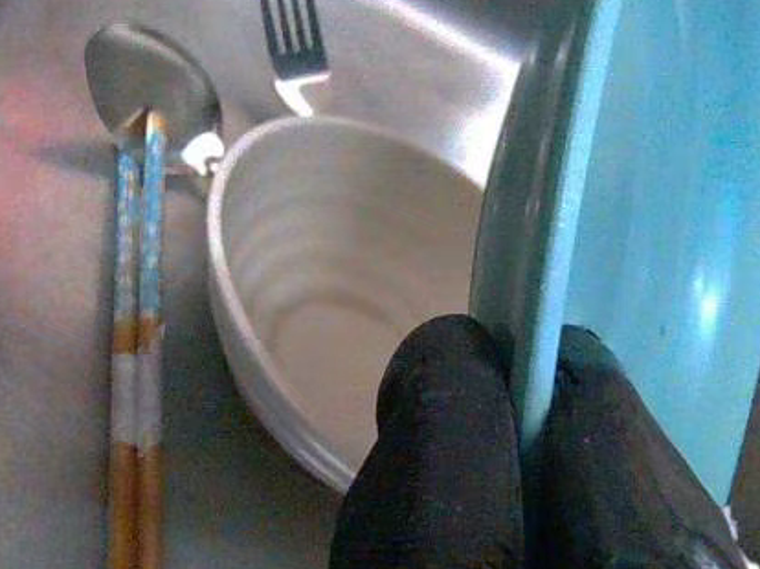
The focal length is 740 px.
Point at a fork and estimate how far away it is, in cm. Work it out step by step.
Pixel: (298, 61)
Edge pixels: (266, 42), (320, 32)
Span in the image = √((320 − 266)² + (42 − 32)²) = 55 px
Physical span ≈ 2.3 cm
Depth = focal length × physical span / span in the image = 740 × 2.3 / 55 = 30.9 cm
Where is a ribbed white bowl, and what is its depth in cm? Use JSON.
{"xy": [327, 287], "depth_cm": 26.8}
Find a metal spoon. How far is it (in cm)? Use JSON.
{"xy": [153, 76], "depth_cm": 24.8}
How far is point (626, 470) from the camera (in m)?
0.07
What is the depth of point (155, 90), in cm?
24.7
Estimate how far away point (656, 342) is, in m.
0.21
